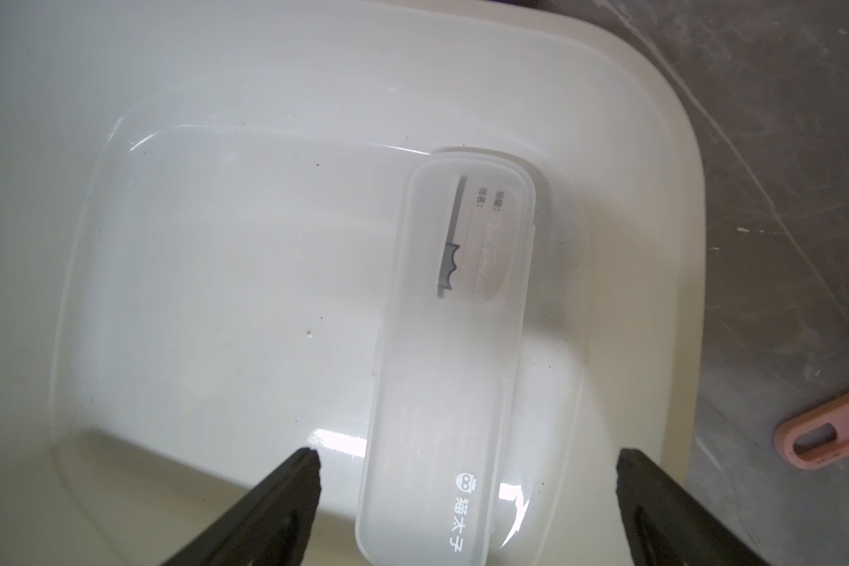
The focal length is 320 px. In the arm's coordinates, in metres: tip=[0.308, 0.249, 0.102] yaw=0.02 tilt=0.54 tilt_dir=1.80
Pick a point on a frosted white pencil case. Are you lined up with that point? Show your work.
Frosted white pencil case: pixel (452, 342)
Where the gripper would land: (476, 395)
Offset right in the picture ≈ -0.012 m
Offset up in the picture ≈ 0.026 m
Picture right, in the arm's axes = (cos(yaw), sin(yaw)) = (cos(0.02), sin(0.02)) = (1.000, 0.020)
Picture up, in the arm's axes = (-sin(yaw), cos(yaw)) = (-0.020, 1.000)
Move = offset right × picture right + offset up × picture up = -0.012 × (1.000, 0.020) + 0.026 × (-0.020, 1.000) = (-0.013, 0.026) m
Target = tip + move = (0.308, 0.249) + (-0.013, 0.026) = (0.295, 0.275) m
Length of the move = √((-0.013)² + 0.026²) = 0.029 m
Lined up (within 0.02 m)? 0.029 ≥ 0.02, so no
